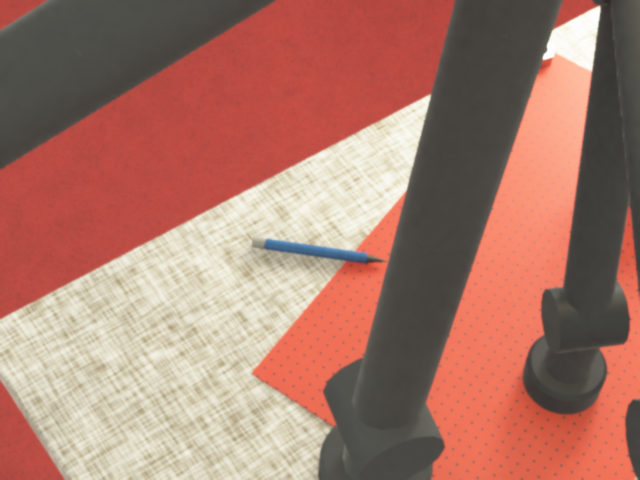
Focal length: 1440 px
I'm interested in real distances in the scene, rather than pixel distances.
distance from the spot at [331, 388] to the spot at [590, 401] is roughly 0.3 meters
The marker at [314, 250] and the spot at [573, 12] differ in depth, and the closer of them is the marker at [314, 250].
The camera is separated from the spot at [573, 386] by 1.4 meters.
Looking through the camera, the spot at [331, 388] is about 1.2 meters away.
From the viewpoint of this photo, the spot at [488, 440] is 1.4 meters away.
